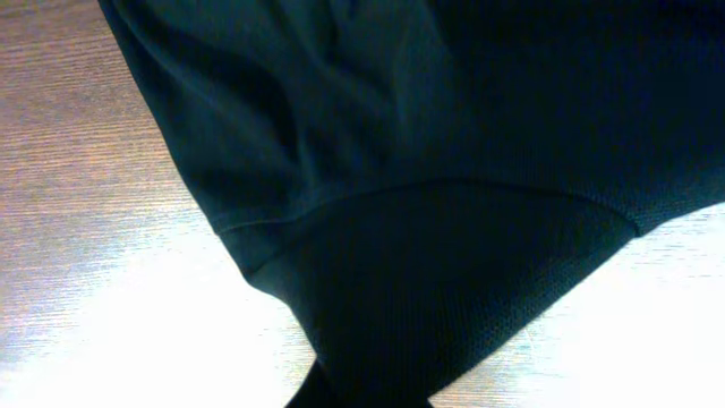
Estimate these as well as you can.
Is it point x=684, y=210 or point x=238, y=248 that's closer to the camera?
point x=684, y=210

